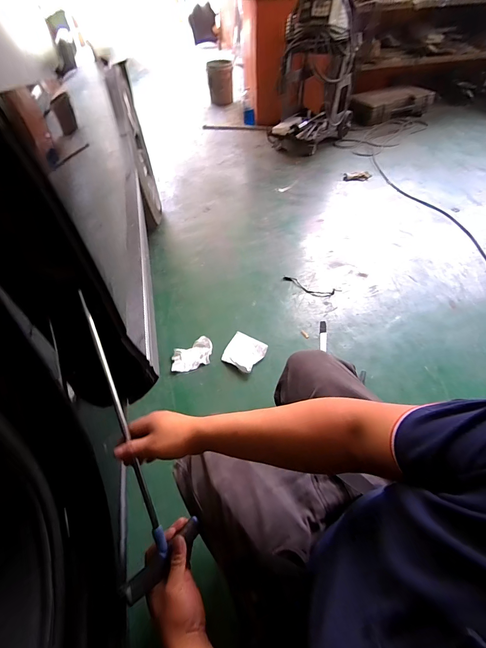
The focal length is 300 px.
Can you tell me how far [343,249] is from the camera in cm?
144.4

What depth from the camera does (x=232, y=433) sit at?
450mm

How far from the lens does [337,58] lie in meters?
1.823

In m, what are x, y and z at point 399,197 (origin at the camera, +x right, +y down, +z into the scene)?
(0.956, -0.776, 1.762)

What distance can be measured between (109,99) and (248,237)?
91.3 centimetres

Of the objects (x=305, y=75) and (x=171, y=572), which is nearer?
(x=171, y=572)

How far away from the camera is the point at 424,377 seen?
1.045 meters

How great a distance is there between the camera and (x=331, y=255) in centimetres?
143.5

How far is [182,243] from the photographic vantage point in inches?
60.79

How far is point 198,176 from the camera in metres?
2.035

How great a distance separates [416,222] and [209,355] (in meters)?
1.387

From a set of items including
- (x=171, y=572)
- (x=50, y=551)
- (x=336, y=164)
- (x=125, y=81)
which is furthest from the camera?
(x=336, y=164)

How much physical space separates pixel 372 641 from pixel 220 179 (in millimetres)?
2213

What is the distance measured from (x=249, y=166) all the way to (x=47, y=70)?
6.623 feet

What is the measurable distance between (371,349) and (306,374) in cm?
57.3

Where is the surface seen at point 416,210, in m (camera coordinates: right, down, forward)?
(1.001, -0.661, 1.675)

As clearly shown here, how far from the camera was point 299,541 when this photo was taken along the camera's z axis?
47.4 cm

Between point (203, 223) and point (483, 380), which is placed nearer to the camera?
point (483, 380)

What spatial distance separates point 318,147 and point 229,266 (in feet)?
4.860

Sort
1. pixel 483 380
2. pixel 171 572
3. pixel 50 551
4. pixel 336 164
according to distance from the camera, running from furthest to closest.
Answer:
pixel 336 164 > pixel 483 380 > pixel 171 572 > pixel 50 551

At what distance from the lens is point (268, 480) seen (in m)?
0.540

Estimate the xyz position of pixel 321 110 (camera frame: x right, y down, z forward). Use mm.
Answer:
(617, -1687, 2243)

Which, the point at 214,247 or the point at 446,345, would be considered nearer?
the point at 446,345
